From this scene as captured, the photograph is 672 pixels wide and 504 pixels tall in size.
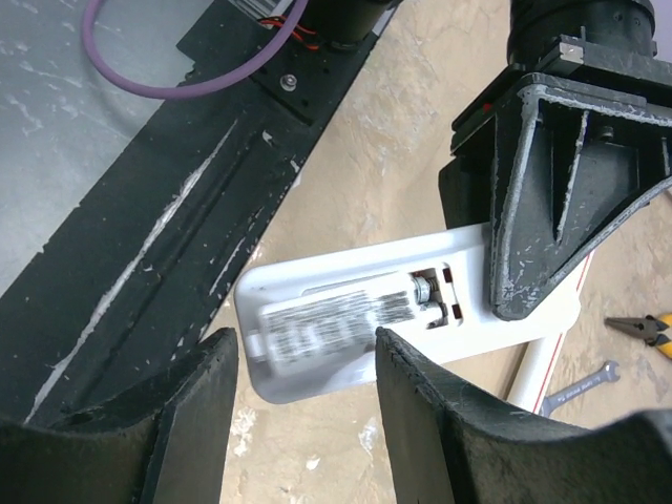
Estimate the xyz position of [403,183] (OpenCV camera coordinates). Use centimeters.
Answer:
(5.8, -5.9, 40.1)

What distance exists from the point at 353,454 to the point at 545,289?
0.711 feet

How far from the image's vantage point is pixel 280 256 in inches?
13.09

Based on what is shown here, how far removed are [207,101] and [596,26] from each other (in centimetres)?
24.7

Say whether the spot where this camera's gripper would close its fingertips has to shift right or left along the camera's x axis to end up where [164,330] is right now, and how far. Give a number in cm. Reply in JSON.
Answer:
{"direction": "left", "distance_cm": 10.0}

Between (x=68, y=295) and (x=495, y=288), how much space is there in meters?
0.237

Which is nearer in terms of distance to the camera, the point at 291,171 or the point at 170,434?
the point at 170,434

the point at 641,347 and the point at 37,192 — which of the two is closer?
the point at 37,192

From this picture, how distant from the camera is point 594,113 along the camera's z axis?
165 millimetres

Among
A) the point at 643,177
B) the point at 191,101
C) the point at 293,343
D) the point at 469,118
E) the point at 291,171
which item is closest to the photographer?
the point at 293,343

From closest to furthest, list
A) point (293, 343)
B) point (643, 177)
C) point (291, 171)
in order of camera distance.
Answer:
point (293, 343)
point (643, 177)
point (291, 171)

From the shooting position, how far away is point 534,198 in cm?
16.7

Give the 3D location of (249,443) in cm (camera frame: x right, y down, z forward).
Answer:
(-5.7, 12.5, 29.3)

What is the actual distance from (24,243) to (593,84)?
0.296 metres

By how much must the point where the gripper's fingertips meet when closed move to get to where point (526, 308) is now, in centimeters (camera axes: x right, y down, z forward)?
(7.6, -0.8, 1.5)

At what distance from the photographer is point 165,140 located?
31.1 centimetres

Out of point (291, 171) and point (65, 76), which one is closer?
point (65, 76)

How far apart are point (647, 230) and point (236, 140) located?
1.644 feet

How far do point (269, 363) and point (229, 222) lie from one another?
0.185 metres

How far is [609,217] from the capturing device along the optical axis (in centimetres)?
17.1

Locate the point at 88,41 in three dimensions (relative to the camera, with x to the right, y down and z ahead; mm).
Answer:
(-165, -141, 296)

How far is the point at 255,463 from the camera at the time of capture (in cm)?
29.2

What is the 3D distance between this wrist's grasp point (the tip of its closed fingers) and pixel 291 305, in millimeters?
14

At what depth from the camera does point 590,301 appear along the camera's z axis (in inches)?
19.00

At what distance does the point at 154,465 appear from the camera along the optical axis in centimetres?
6.3

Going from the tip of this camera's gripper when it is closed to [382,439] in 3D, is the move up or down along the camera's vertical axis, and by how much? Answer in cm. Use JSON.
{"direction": "down", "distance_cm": 11.1}

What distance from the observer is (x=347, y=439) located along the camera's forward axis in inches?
12.79
